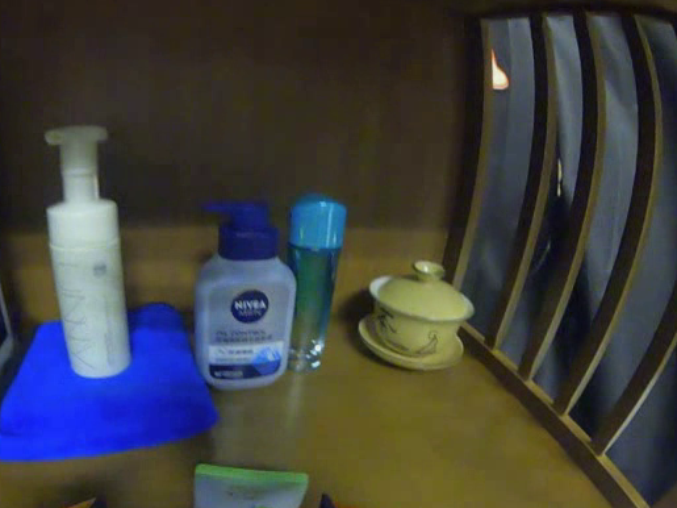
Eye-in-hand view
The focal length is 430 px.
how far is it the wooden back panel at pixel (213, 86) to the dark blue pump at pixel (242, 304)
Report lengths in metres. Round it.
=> I get 0.20 metres.
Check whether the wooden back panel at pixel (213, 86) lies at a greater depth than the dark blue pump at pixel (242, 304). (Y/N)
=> Y
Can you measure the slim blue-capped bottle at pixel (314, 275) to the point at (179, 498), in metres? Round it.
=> Close to 0.17 metres.
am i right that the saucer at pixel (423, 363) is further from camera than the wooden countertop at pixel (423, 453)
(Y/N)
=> Y
